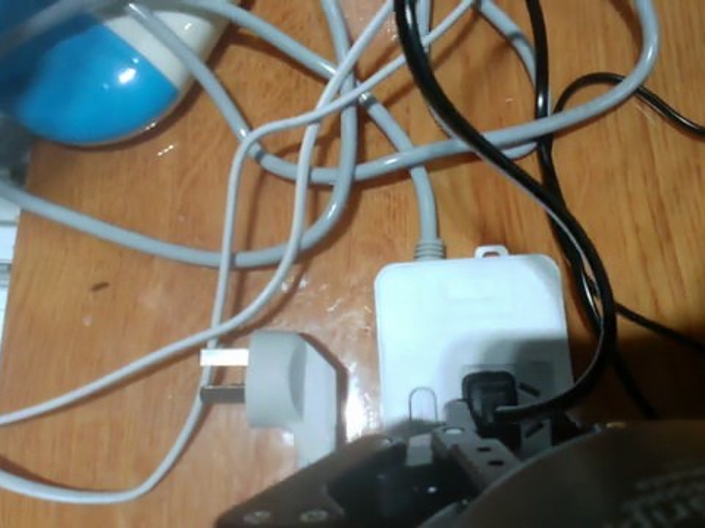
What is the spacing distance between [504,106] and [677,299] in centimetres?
11.0

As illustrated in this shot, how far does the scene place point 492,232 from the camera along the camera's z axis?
277 mm

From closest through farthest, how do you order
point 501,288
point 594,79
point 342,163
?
point 501,288 → point 342,163 → point 594,79

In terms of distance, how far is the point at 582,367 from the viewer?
260 millimetres

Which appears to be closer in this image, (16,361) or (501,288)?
(501,288)

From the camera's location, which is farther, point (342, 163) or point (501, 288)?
point (342, 163)

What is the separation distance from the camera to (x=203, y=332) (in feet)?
0.835

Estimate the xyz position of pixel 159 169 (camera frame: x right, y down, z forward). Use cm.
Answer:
(-8.3, -4.1, 29.3)

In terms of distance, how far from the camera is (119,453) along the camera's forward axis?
10.69 inches

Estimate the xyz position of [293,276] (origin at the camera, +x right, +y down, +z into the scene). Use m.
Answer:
(-0.025, 0.005, 0.279)

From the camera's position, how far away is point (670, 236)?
0.270 metres

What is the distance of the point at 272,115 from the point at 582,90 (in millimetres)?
136

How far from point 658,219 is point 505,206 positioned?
0.064 metres

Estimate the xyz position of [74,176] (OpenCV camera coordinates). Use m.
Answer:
(-0.119, -0.038, 0.296)

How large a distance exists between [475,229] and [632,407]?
0.312 feet

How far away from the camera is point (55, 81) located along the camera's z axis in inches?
10.91

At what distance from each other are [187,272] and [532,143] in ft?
0.508

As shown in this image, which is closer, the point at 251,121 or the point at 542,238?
the point at 542,238

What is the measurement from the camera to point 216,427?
0.270 metres

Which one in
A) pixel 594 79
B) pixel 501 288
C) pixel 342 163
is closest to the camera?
pixel 501 288

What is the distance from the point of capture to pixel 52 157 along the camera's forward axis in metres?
0.299

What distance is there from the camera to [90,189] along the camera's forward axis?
294 mm

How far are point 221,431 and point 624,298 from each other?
17.3 cm
